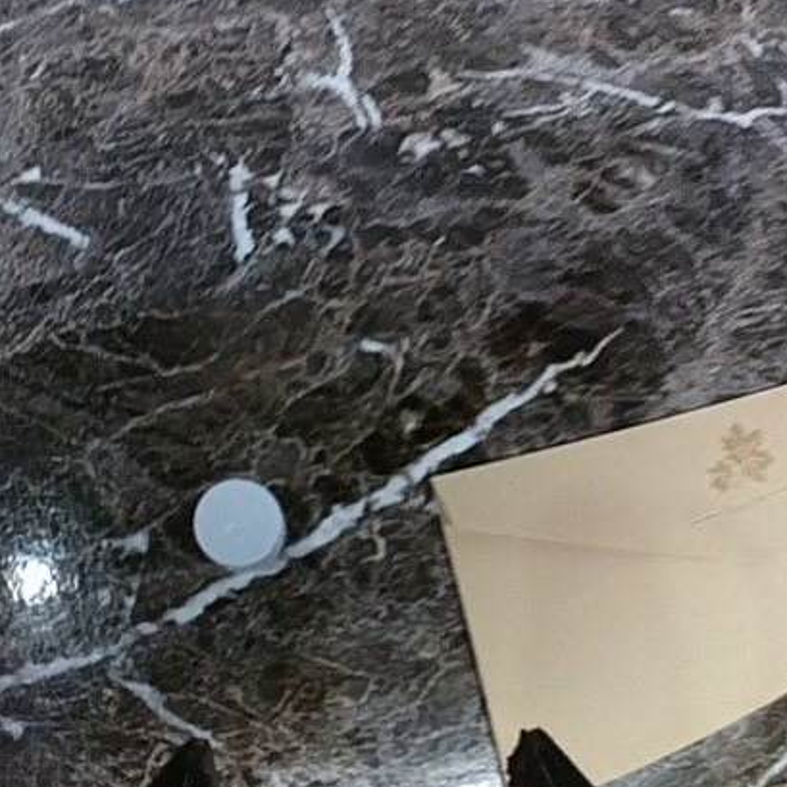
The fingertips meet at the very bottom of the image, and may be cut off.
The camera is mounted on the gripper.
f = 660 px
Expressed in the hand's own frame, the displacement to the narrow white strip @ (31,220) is 12 centimeters left, 7 centimeters up and 16 centimeters forward.
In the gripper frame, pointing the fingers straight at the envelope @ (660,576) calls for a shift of 10 centimeters right and 4 centimeters down.
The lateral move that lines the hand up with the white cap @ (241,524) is 3 centimeters left.
